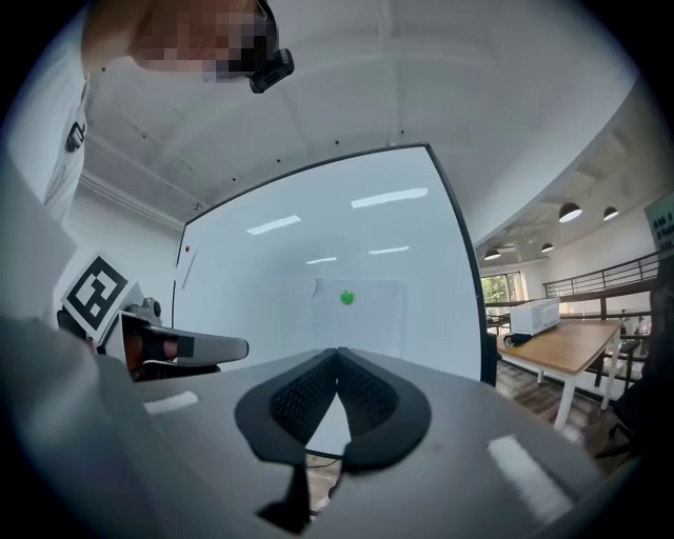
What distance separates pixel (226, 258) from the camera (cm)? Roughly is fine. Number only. 48
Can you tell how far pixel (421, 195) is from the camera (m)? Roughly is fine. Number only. 0.35
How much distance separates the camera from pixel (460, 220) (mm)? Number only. 315
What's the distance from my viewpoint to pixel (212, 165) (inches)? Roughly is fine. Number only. 80
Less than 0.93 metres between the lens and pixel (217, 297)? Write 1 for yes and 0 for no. 1
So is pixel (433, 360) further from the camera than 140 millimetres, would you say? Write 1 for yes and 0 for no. 1
